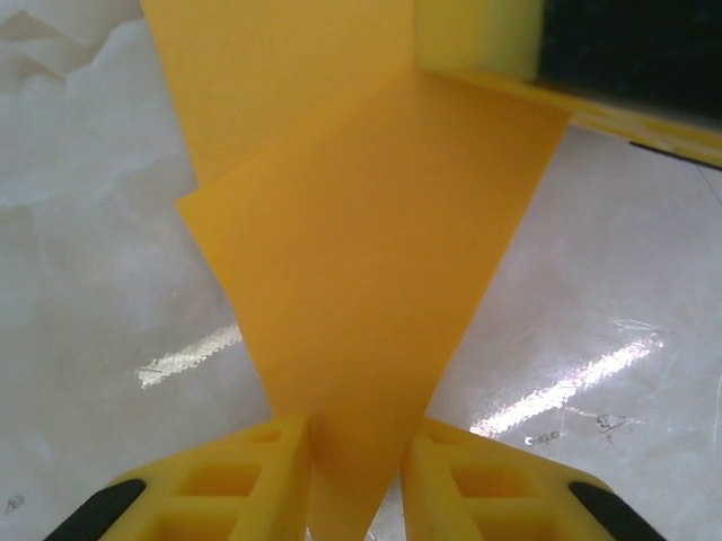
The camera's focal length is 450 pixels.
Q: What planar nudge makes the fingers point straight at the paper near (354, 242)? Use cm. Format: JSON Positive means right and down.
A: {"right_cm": -0.1, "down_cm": -3.6}
